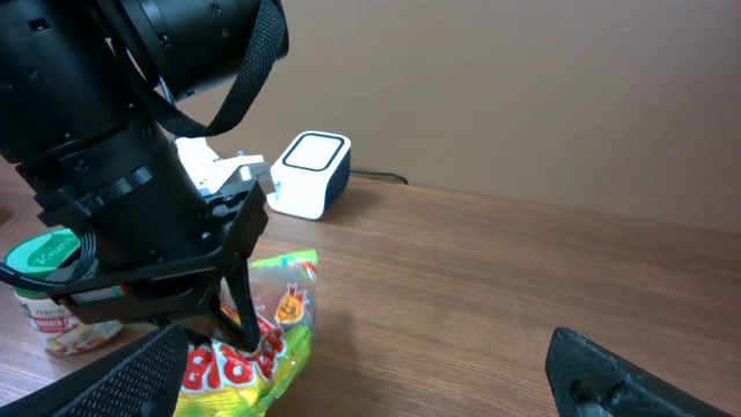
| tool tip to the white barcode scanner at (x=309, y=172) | 42.4cm |
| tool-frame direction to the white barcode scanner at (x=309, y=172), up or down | down |
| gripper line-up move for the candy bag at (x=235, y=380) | 7.6cm to the left / 10.8cm down |
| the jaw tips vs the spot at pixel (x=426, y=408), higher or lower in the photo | higher |
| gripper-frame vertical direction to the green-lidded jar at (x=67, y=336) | down |
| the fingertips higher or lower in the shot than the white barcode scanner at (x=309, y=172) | lower |
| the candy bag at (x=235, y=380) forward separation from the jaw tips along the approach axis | 8.1cm |
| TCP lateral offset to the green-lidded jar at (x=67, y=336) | 23.4cm to the left |
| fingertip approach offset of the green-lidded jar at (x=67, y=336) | 14.8cm |
